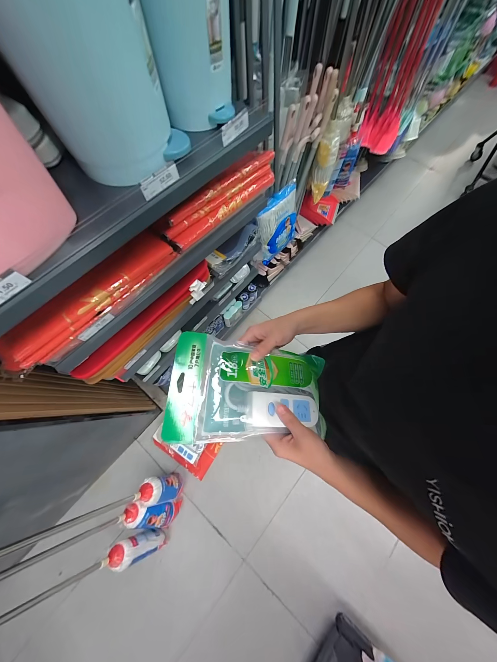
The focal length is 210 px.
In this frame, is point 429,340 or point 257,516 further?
point 257,516

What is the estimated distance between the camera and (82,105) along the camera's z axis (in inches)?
15.51

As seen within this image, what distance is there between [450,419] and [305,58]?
3.954 feet

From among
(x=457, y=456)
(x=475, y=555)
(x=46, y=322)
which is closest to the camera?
(x=475, y=555)

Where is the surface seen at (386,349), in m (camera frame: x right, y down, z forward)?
(0.230, 0.031, 0.351)

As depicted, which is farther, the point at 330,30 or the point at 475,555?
the point at 330,30

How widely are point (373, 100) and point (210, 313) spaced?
1530 millimetres

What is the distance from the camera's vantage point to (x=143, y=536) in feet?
3.689

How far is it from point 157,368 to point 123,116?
0.925 meters

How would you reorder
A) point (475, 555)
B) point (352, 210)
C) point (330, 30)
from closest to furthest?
point (475, 555) → point (330, 30) → point (352, 210)

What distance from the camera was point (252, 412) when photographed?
33.2 centimetres

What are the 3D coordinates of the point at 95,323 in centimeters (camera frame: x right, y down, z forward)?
(-42.2, -2.1, 58.2)

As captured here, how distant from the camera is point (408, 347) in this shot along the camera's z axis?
1.117 ft

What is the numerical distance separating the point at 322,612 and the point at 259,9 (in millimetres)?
2513

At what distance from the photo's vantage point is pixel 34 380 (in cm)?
66.0

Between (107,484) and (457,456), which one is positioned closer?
(457,456)

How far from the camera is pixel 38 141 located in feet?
1.584

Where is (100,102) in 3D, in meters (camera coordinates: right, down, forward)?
(-0.280, -0.432, 0.399)

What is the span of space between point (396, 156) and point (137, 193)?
2.427 meters

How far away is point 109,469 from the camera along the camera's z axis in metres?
1.231

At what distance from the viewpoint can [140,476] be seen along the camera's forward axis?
128.0cm

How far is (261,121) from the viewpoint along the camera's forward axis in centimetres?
56.4

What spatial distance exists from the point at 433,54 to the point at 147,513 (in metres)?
2.913
